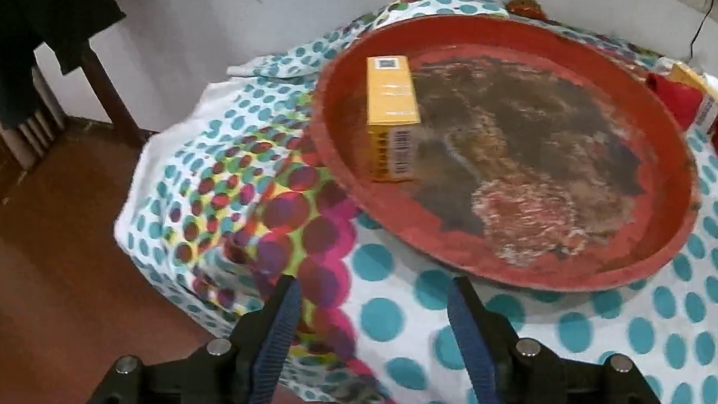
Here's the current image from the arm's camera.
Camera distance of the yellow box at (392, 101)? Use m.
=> roughly 0.201 m
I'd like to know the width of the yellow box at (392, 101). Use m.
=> roughly 0.030 m
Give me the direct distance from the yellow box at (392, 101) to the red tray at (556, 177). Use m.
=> roughly 0.134 m
